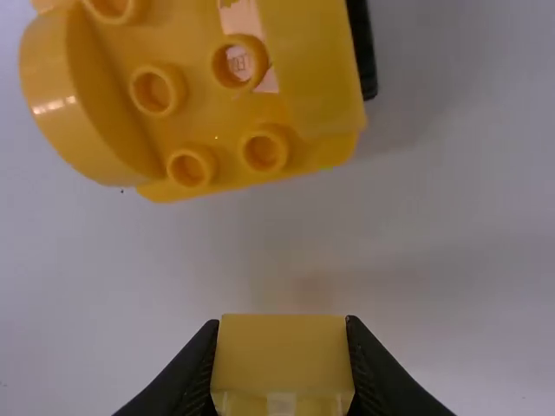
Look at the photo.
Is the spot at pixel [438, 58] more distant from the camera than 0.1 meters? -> nope
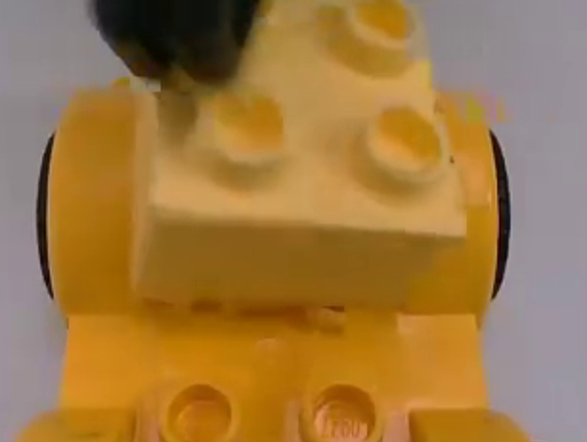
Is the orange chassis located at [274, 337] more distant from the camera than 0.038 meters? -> yep
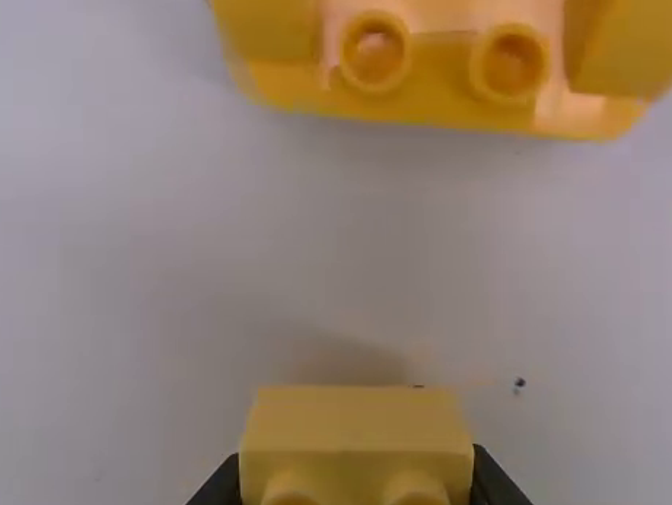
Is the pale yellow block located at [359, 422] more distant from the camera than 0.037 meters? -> yep
